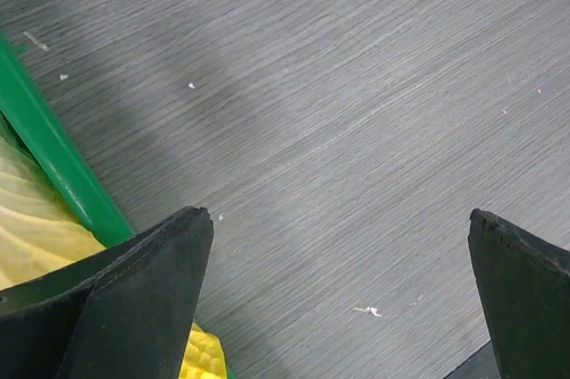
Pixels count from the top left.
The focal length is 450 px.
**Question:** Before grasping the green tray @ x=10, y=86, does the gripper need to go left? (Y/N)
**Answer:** Y.

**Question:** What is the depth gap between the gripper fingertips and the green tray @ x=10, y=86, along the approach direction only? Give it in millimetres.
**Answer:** 31 mm.

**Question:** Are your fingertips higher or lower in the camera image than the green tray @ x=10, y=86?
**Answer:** Lower.

